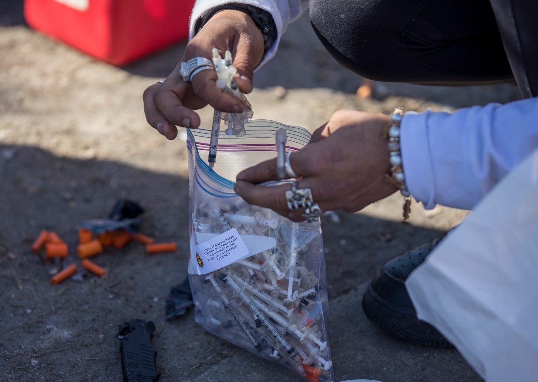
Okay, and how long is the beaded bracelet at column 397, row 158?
About 9.2cm.
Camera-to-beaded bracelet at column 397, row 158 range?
About 62.6cm.
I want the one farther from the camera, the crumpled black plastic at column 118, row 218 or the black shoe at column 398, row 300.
The crumpled black plastic.
